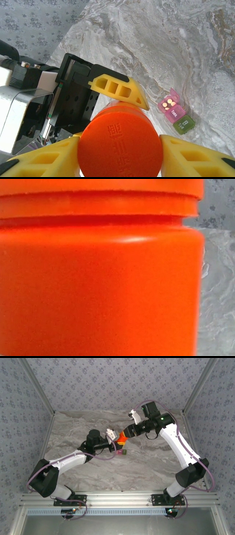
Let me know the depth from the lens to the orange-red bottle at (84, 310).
4.4 cm
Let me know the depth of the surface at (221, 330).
39.8 cm
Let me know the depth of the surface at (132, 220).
4.6 cm
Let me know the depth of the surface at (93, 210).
4.3 cm
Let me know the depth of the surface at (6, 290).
4.6 cm
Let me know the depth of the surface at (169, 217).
5.0 cm
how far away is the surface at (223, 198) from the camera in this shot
64.3 cm
